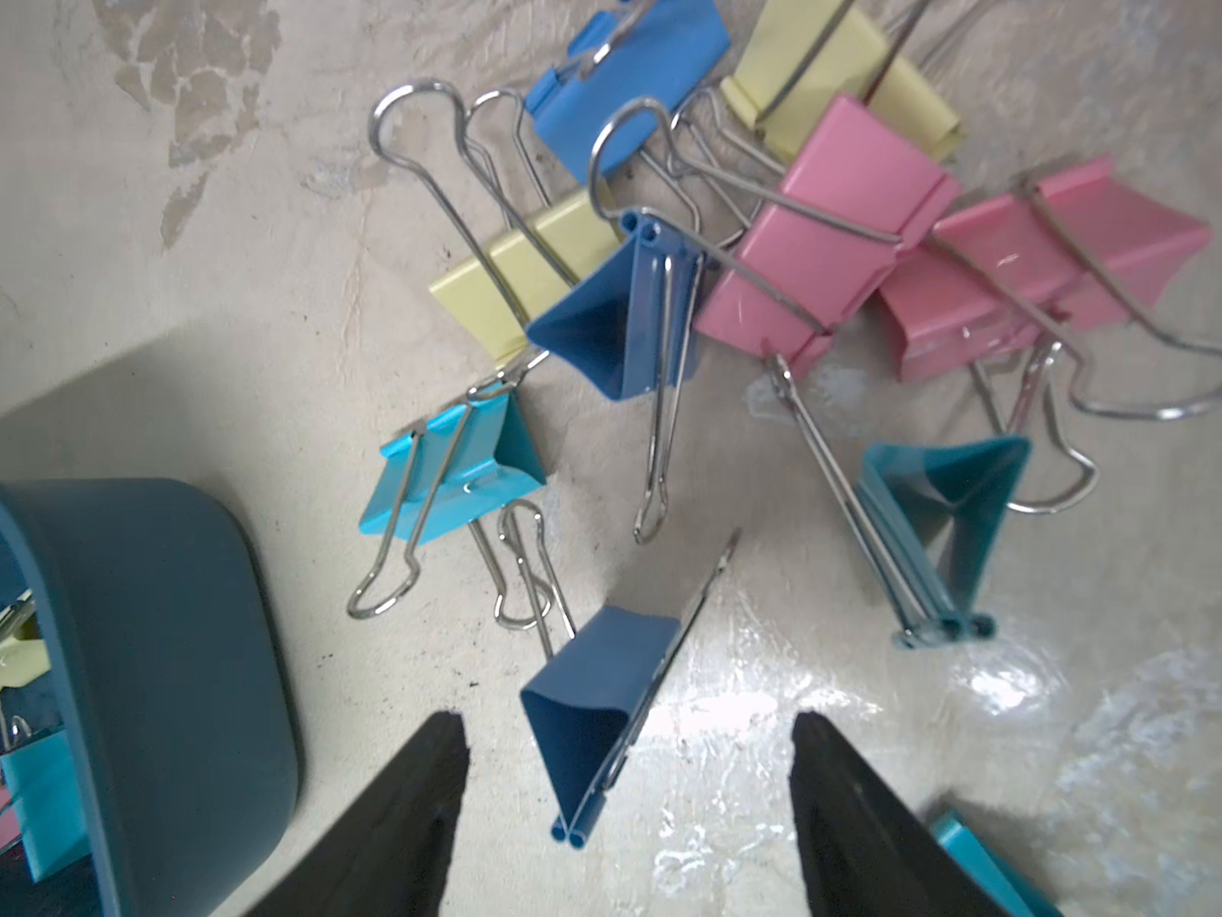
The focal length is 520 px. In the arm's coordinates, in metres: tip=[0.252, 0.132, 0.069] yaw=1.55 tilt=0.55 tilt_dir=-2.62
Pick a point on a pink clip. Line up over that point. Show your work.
Pink clip: pixel (857, 173)
Where the gripper would land: (659, 695)
Offset right in the picture ≈ 0.040 m
Offset up in the picture ≈ 0.103 m
Picture right, in the arm's axes = (cos(yaw), sin(yaw)) = (cos(1.55), sin(1.55)) = (0.021, 1.000)
Picture up, in the arm's axes = (-sin(yaw), cos(yaw)) = (-1.000, 0.021)
Move = offset right × picture right + offset up × picture up = 0.040 × (0.021, 1.000) + 0.103 × (-1.000, 0.021) = (-0.102, 0.042) m
New position = tip + move = (0.252, 0.132) + (-0.102, 0.042) = (0.150, 0.174) m
Distance to move = √((-0.102)² + 0.042²) = 0.110 m
Already lined up (within 0.02 m)? 0.110 ≥ 0.02, so no
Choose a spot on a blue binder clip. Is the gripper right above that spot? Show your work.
Blue binder clip: pixel (968, 501)
Where the gripper would land: (659, 695)
Offset right in the picture ≈ 0.059 m
Offset up in the picture ≈ 0.043 m
Picture right, in the arm's axes = (cos(yaw), sin(yaw)) = (cos(1.55), sin(1.55)) = (0.021, 1.000)
Picture up, in the arm's axes = (-sin(yaw), cos(yaw)) = (-1.000, 0.021)
Move = offset right × picture right + offset up × picture up = 0.059 × (0.021, 1.000) + 0.043 × (-1.000, 0.021) = (-0.042, 0.060) m
New position = tip + move = (0.252, 0.132) + (-0.042, 0.060) = (0.210, 0.192) m
Distance to move = √((-0.042)² + 0.060²) = 0.073 m
Lined up (within 0.02 m)? 0.073 ≥ 0.02, so no
